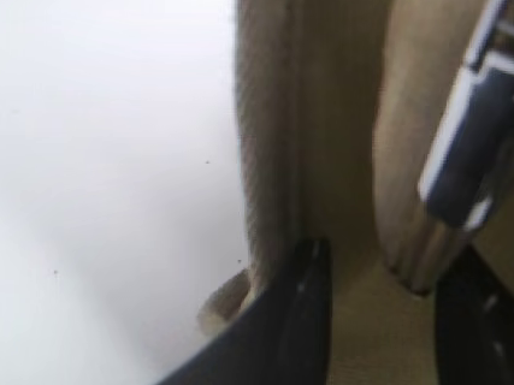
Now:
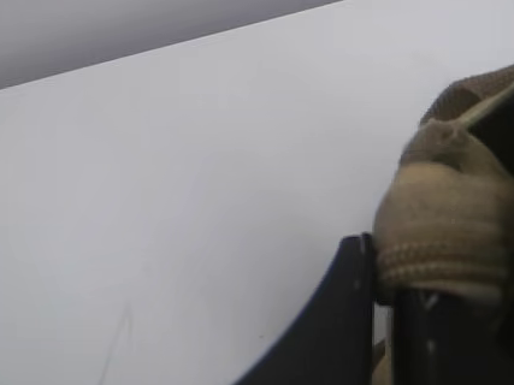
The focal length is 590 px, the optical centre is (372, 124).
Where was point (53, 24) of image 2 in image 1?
out of view
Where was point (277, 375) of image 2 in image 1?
on the gripper
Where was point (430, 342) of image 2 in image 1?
on the gripper
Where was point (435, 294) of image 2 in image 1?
on the gripper
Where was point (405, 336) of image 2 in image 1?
on the gripper
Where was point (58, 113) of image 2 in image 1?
out of view
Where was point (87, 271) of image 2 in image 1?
out of view
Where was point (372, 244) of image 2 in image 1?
on the gripper
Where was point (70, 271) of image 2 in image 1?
out of view
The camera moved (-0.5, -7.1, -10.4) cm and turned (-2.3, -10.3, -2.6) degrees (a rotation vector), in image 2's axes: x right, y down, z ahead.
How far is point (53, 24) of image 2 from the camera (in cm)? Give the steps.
In image 1: out of view, so can't triangulate
Estimated depth ≈ 42.7 cm
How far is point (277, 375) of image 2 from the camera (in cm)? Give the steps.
In image 1: it moves with the camera, so can't triangulate
Estimated depth ≈ 7.2 cm
